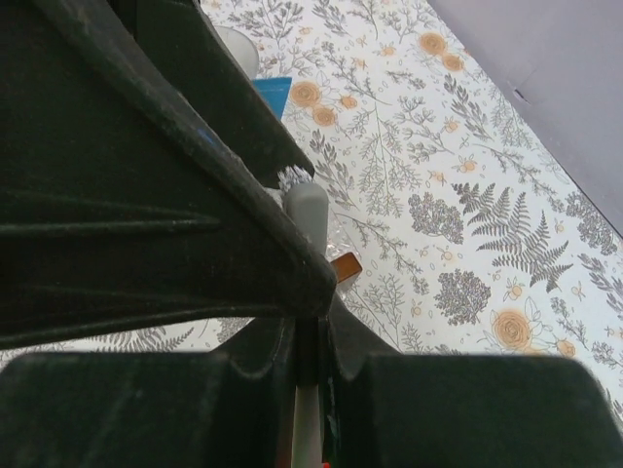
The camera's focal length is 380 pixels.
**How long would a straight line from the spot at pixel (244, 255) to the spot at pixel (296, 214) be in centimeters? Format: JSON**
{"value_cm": 1.8}

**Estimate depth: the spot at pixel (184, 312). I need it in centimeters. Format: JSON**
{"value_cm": 8.5}

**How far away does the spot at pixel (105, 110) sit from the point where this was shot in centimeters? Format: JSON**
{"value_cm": 6.4}

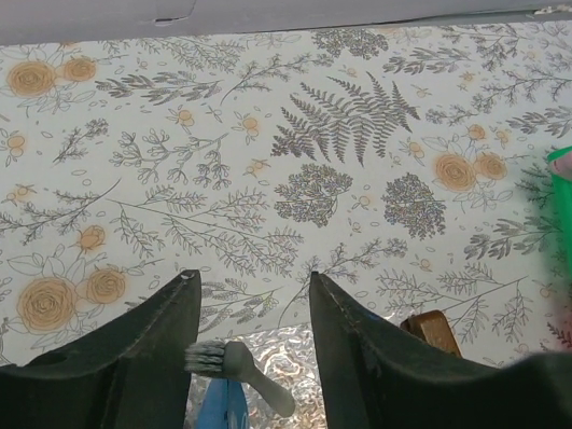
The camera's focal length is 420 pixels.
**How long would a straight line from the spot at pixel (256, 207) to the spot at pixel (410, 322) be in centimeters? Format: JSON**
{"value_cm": 15.3}

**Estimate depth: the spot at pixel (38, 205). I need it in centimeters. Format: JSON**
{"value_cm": 31.1}

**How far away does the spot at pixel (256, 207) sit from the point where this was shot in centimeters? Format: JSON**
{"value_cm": 34.6}

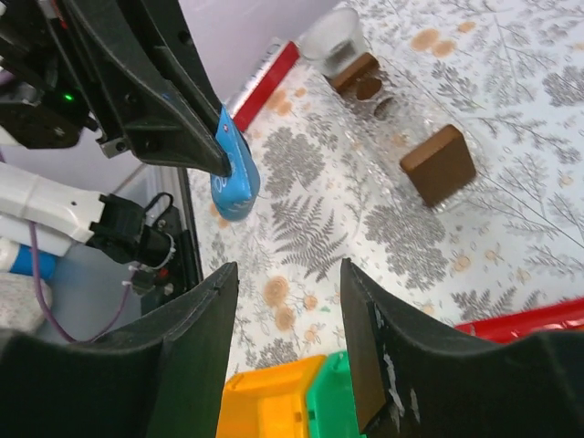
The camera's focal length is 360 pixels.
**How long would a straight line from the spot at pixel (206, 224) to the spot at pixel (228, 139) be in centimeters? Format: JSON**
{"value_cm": 44.1}

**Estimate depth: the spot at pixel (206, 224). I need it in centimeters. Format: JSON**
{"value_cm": 60.9}

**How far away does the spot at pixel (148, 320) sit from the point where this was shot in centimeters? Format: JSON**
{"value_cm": 8.6}

